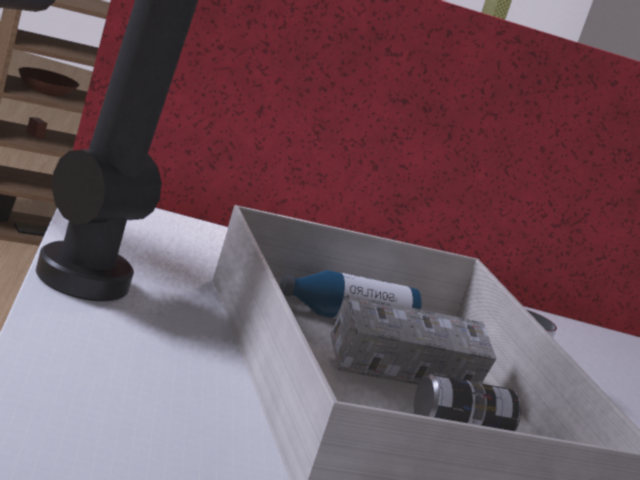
The camera is separated from the spot at pixel [451, 206] by 213 centimeters.
The range from the camera to the bottle near [338, 285] is 172 centimeters.
The spot at pixel [402, 460] has a depth from the camera of 123 centimeters.
The range from the camera to the can near [467, 402] is 147 centimeters.
The z-distance from the camera to the spot at pixel [629, 409] is 178 centimeters.
In the comparison between the box near [409, 343] and the spot at pixel [466, 288], the closer to the camera is the box near [409, 343].
The estimated depth of the spot at pixel [540, 327] from the camera is 162 centimeters.
In this image, the depth of the spot at pixel [420, 314] is roughly 162 centimeters.
